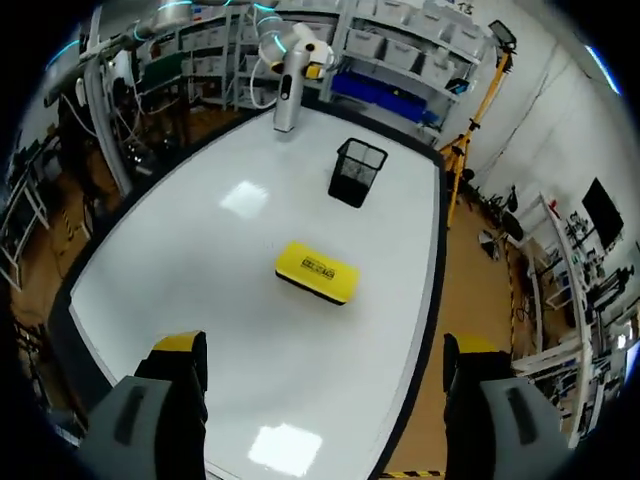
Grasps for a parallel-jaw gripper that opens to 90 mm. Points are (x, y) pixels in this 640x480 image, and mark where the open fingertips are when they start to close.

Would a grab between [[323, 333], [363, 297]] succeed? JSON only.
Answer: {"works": false, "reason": "slips"}

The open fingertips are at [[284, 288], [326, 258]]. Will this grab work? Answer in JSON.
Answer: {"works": true}

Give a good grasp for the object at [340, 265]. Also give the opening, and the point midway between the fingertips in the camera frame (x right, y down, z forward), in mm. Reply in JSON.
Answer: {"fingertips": [[306, 305], [324, 252]], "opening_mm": 88, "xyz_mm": [-13, 46, 295]}

